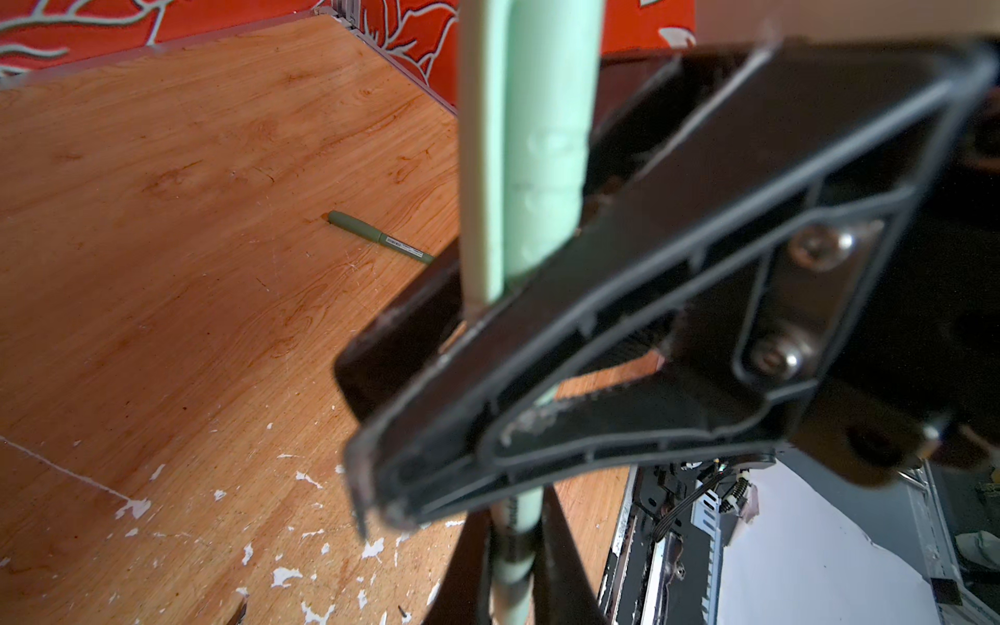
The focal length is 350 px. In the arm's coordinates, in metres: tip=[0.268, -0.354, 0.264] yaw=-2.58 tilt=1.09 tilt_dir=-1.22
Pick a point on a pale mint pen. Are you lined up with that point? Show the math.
Pale mint pen: at (524, 514)
Spot straight below the gripper: (505, 503)
Gap right in the image ≈ -0.006 m, ignoring height (the point only appears right of the landing spot because of the viewpoint)
Gap up in the image ≈ -0.004 m
Image right, in the arm's axes = (cos(yaw), sin(yaw)) = (cos(-2.58), sin(-2.58)) = (-0.846, -0.533)
Image up, in the arm's axes = (-sin(yaw), cos(yaw)) = (0.533, -0.846)
Move = gap right × image right + gap up × image up = -0.006 × (-0.846, -0.533) + (-0.004) × (0.533, -0.846) = (0.003, 0.007) m
Goal = tip + move = (0.268, -0.354) + (0.003, 0.007) = (0.271, -0.347) m
Distance to move = √(0.003² + 0.007²) = 0.008 m
Lined up (within 0.02 m)? 0.008 < 0.02, so yes
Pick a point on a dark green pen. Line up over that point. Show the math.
Dark green pen: at (378, 238)
Spot straight below the gripper: (505, 503)
Gap right in the image ≈ -0.062 m
Gap up in the image ≈ 0.269 m
Image right, in the arm's axes = (cos(yaw), sin(yaw)) = (cos(-2.58), sin(-2.58)) = (-0.846, -0.533)
Image up, in the arm's axes = (-sin(yaw), cos(yaw)) = (0.533, -0.846)
Move = gap right × image right + gap up × image up = -0.062 × (-0.846, -0.533) + 0.269 × (0.533, -0.846) = (0.196, -0.195) m
Goal = tip + move = (0.268, -0.354) + (0.196, -0.195) = (0.464, -0.549) m
Distance to move = √(0.196² + (-0.195)²) = 0.276 m
Lined up before moving (within 0.02 m)? 0.276 ≥ 0.02, so no
